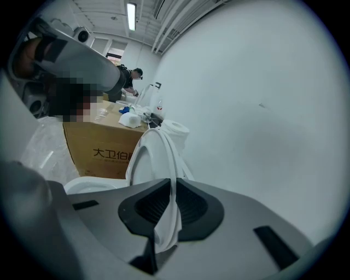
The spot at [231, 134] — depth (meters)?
0.307
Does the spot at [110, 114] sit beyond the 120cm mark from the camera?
No
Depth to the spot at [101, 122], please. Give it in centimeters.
39.8
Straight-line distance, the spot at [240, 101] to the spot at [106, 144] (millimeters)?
772
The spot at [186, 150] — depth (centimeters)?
53.5
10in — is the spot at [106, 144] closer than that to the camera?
No
